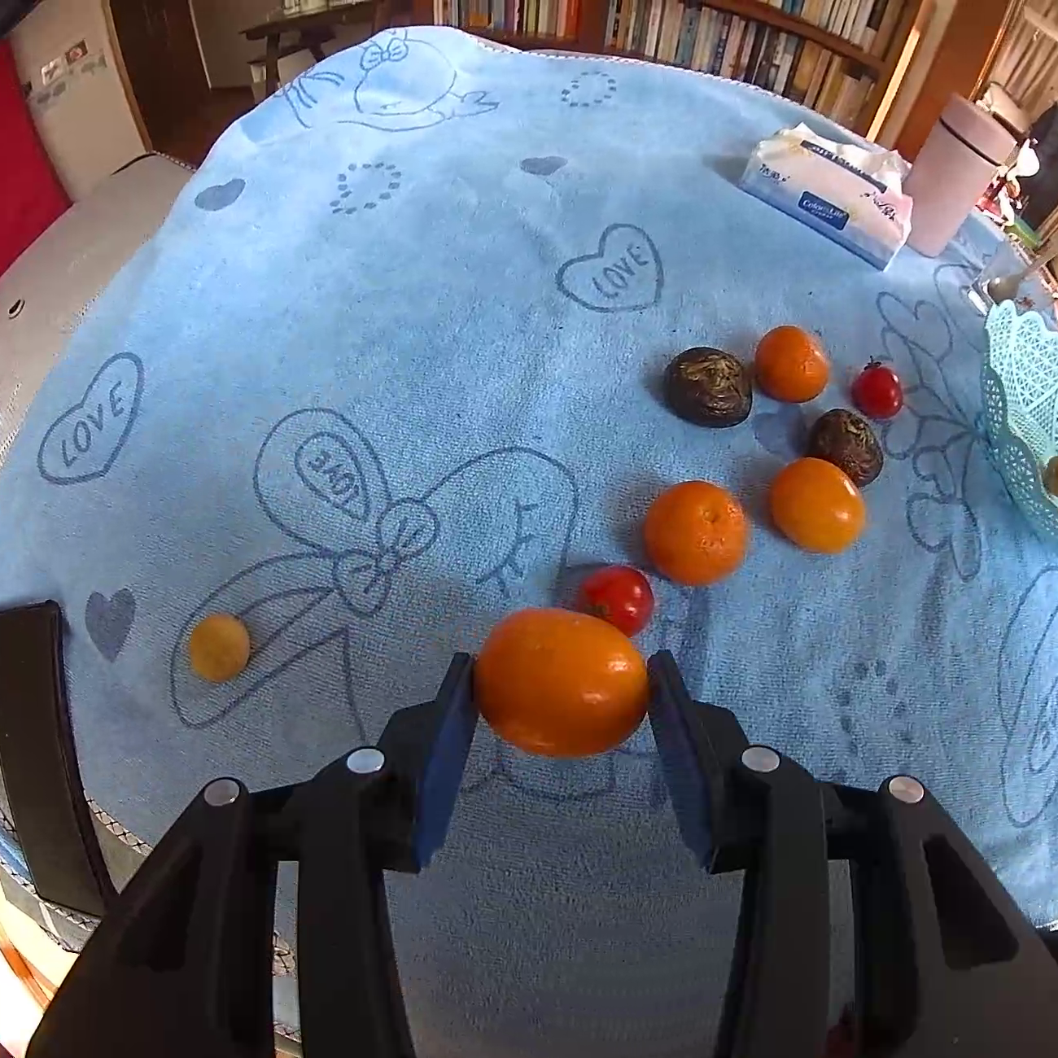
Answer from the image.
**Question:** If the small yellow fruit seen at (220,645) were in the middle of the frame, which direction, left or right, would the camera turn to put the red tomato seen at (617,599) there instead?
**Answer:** right

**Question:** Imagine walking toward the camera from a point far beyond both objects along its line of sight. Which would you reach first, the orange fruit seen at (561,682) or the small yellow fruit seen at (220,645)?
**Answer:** the small yellow fruit

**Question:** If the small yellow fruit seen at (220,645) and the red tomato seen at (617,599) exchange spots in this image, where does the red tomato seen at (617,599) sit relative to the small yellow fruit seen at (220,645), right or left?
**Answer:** left

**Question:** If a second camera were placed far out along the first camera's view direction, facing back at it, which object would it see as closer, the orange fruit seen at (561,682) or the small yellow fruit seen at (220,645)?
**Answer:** the small yellow fruit

